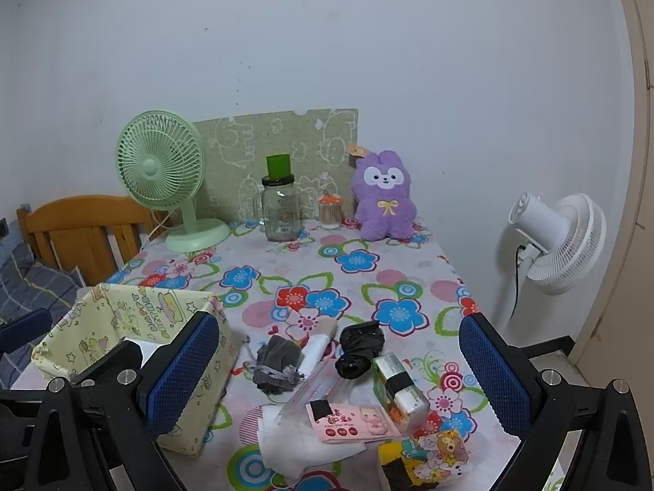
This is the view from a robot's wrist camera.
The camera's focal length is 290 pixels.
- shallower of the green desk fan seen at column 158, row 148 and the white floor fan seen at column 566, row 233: The green desk fan
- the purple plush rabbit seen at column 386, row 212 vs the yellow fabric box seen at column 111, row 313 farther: The purple plush rabbit
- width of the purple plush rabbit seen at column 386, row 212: 11.7cm
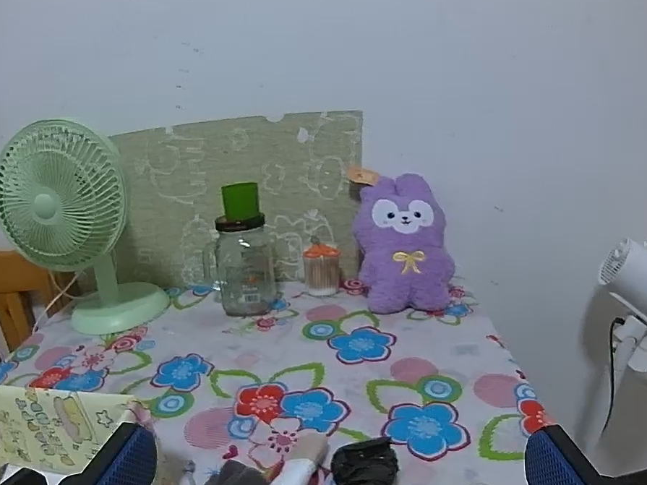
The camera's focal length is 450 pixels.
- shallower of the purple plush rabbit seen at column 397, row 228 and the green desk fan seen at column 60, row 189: The green desk fan
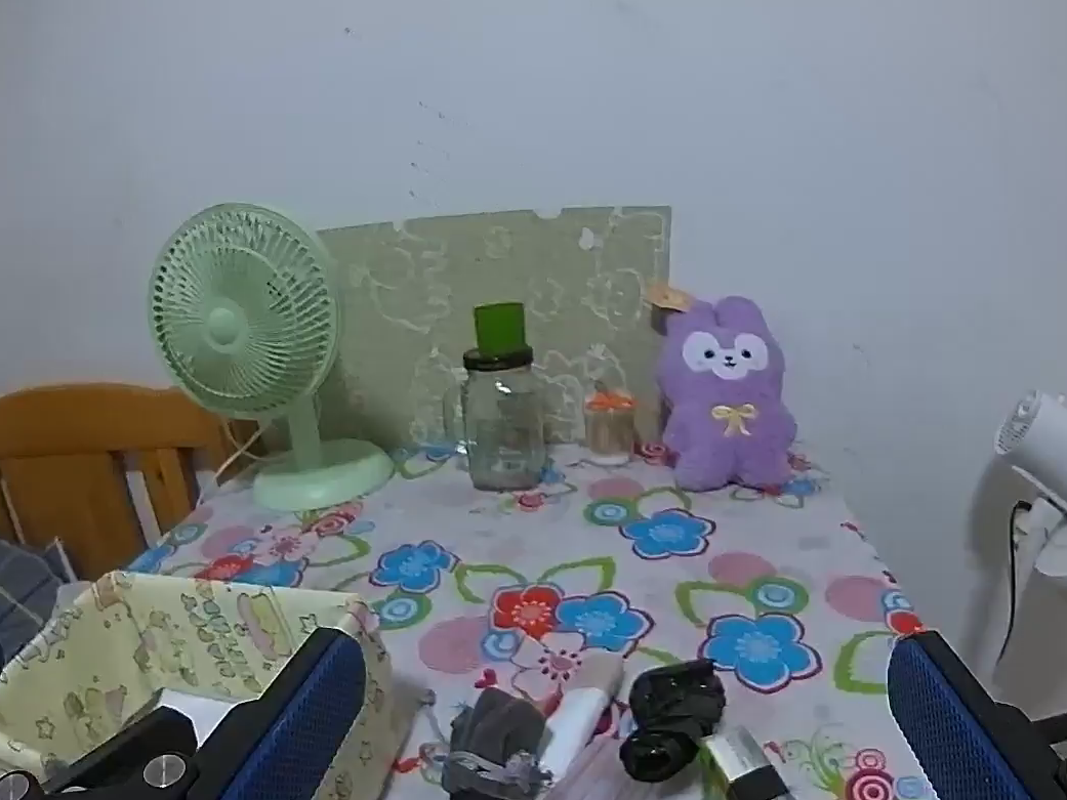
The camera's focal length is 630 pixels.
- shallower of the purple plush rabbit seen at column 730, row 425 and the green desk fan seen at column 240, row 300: The green desk fan
